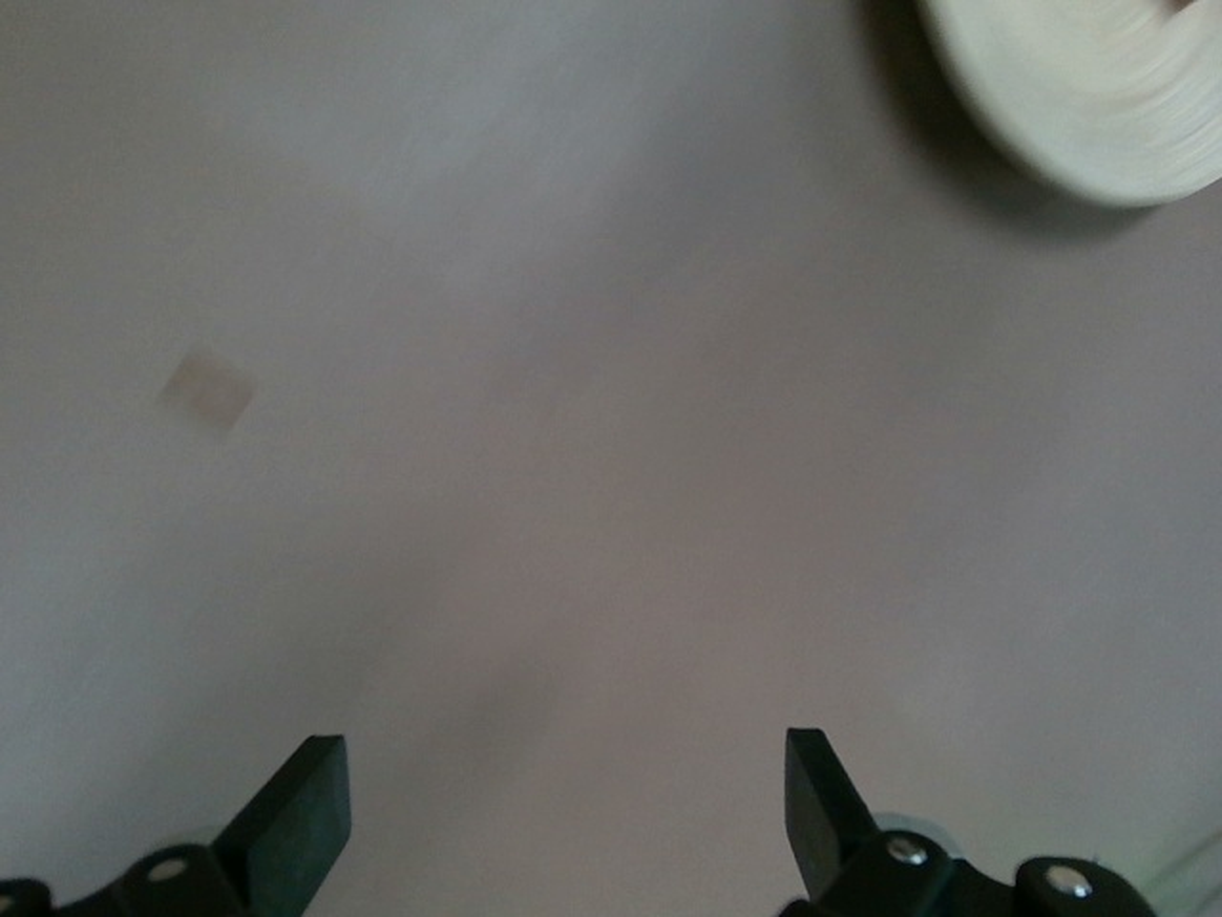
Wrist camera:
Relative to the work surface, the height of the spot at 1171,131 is 0.03 meters.
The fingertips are 0.20 meters off the work surface.
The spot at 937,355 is 0.00 meters above the work surface.
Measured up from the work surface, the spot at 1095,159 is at 0.04 meters.
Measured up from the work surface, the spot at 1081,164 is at 0.04 meters.
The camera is 0.35 meters above the work surface.
